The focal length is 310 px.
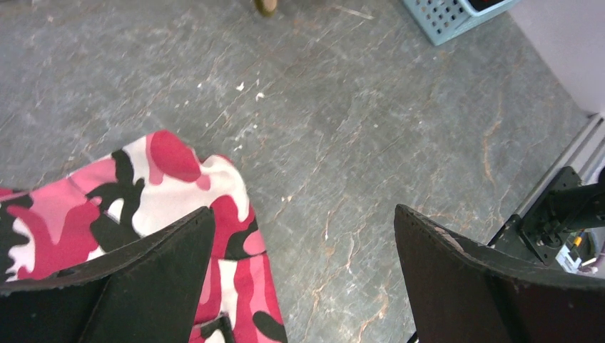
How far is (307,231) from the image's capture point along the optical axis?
342 mm

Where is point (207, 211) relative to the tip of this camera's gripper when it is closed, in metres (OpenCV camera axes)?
(-0.043, -0.001, -0.008)

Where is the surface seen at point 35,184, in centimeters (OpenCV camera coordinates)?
(-23.8, 1.1, 26.7)

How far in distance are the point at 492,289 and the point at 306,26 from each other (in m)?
0.427

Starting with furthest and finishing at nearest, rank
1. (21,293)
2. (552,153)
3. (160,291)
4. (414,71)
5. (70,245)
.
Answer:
(552,153) → (414,71) → (70,245) → (160,291) → (21,293)

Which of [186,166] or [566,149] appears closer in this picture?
[186,166]

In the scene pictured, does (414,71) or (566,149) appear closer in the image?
(414,71)

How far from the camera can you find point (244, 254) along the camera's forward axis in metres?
0.281

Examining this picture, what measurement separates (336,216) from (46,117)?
30.5 cm

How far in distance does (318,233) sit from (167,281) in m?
0.258

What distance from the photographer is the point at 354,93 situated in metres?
0.422

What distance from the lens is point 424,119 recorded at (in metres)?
0.455

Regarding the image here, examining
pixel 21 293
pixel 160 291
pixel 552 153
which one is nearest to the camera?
pixel 21 293

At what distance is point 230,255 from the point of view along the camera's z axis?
275mm

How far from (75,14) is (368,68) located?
35.5cm

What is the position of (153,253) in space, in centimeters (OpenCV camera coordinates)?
(-4.5, 2.3, 8.9)

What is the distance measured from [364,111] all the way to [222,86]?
18.7 cm

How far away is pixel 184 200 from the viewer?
0.907ft

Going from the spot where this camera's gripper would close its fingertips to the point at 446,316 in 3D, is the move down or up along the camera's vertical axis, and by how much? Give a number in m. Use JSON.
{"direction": "down", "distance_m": 0.025}

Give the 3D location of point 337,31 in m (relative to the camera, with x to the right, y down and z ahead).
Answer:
(0.043, -0.204, 0.445)

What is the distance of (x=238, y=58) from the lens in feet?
1.229

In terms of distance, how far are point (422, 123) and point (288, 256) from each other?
0.277m

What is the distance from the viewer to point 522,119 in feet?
1.776

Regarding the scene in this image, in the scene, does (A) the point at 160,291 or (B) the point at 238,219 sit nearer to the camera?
(A) the point at 160,291

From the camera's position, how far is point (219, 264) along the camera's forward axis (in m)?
0.269

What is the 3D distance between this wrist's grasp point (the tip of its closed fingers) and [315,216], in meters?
0.205

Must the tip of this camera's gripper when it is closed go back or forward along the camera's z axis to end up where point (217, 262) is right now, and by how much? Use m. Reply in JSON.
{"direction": "forward", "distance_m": 0.119}
